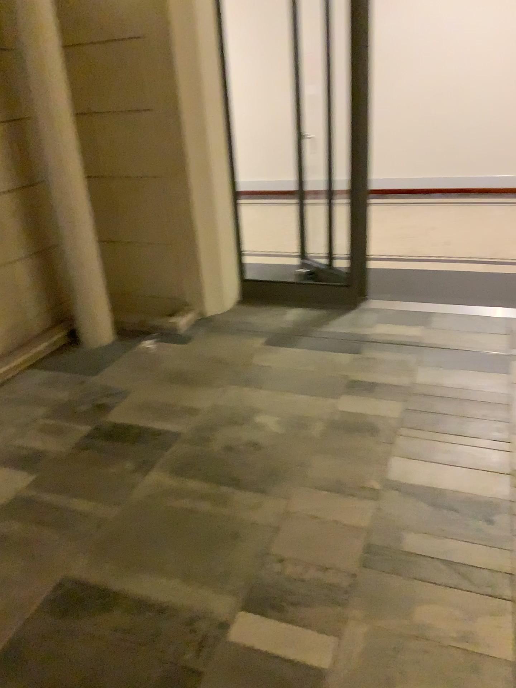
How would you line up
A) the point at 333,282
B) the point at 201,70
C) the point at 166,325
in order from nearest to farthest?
the point at 201,70
the point at 166,325
the point at 333,282

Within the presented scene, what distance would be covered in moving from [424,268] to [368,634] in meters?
3.35

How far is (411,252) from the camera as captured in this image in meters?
4.86

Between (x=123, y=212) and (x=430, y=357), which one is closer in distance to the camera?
(x=430, y=357)

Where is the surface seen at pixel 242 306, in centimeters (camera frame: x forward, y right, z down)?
(397, -10, -21)

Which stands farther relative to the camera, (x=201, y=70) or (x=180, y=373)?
(x=201, y=70)

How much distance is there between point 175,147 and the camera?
3.48m

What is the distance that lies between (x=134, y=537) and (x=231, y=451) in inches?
22.9

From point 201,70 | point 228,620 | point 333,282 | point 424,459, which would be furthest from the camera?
point 333,282

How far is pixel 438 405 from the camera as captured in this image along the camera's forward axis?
2637mm

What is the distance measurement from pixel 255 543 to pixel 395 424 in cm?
91

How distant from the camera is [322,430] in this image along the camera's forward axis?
2527 mm

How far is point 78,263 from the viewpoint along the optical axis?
331cm

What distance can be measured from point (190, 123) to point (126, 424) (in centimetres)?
186

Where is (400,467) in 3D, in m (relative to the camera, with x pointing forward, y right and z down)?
(2.24, 0.56, 0.51)

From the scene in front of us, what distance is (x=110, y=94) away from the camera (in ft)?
11.5

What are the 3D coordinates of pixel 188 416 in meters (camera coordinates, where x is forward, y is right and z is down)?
(2.70, -0.32, 0.38)

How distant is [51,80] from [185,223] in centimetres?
110

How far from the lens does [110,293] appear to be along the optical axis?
4.08m

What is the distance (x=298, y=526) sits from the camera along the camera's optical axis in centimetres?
199

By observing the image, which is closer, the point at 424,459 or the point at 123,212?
the point at 424,459

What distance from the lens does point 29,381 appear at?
3.17m

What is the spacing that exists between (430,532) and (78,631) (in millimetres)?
1144
